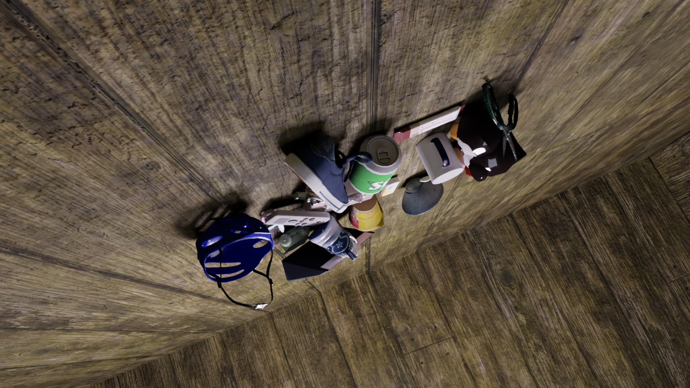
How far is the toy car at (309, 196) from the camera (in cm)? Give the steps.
Edges: (293, 193), (323, 202)
True size across the view: about 7.2 cm
Size in pixels = sqrt((323 - 293)^2 + (202 - 193)^2) = 31 px
Focal length: about 490 px
Depth = focal length * true size / size in pixels = 490 * 7.2 / 31 = 113.8 cm
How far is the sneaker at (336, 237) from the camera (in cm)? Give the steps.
Edges: (320, 225), (354, 260)
True size across the view: about 13.4 cm
Size in pixels = sqrt((354 - 320)^2 + (260 - 225)^2) = 49 px
Depth = focal length * true size / size in pixels = 490 * 13.4 / 49 = 134.0 cm
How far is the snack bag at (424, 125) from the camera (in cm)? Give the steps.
Edges: (393, 137), (463, 109)
True size across the view: about 15.9 cm
Size in pixels = sqrt((463 - 393)^2 + (137 - 109)^2) = 75 px
Depth = focal length * true size / size in pixels = 490 * 15.9 / 75 = 103.9 cm
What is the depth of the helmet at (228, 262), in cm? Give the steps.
Edges: (242, 212), (242, 306)
True size across the view: about 20.6 cm
Size in pixels = 306 - 212 = 94 px
Depth = focal length * true size / size in pixels = 490 * 20.6 / 94 = 107.4 cm
